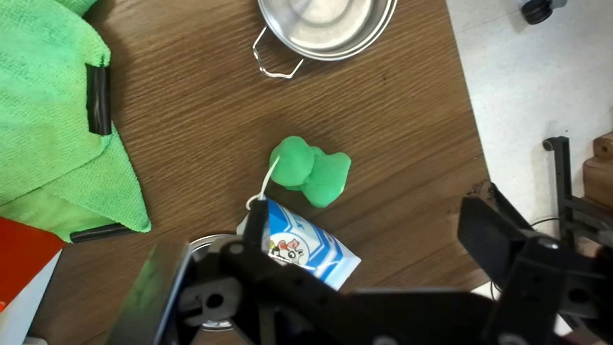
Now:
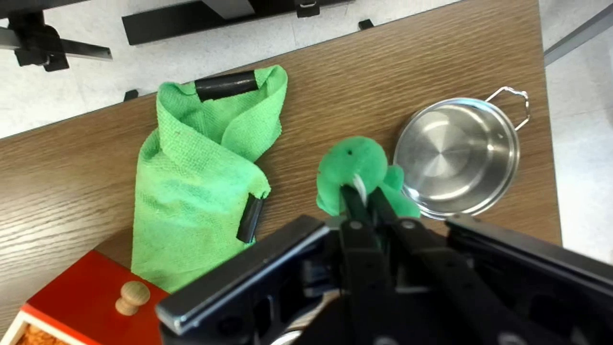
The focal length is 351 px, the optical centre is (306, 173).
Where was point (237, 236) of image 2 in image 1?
[90, 129]
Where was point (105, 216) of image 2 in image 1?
out of view
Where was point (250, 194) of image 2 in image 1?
[87, 65]
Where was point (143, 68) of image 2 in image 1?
hidden
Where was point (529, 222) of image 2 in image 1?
[429, 63]
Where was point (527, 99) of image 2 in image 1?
out of view
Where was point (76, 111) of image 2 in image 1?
out of view
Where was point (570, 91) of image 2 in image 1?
[474, 0]
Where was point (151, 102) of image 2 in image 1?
out of view
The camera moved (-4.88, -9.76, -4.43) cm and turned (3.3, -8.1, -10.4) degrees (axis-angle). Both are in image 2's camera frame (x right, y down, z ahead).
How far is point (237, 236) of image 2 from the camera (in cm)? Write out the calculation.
In image 1: (90, 129)
Lens distortion: small
With the camera's turn undone = (90, 129) rotated by (-3.3, 8.1, 10.4) degrees = (163, 121)
Shift in y = 121 − 236 = -115 px
Pixels from centre = 121 − 173 = -52 px
Depth = (focal length × move down − pixels from centre × move ahead) / shift = (351 × (-9.76) − (-52) × (-4.43)) / (-115) = (-3425.76 − 230.36) / (-115) = -3656.12 / (-115) = 31.8 cm
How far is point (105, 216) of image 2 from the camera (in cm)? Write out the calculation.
In image 1: out of view, so can't triangulate
Depth by eye ≈ 32.4 cm
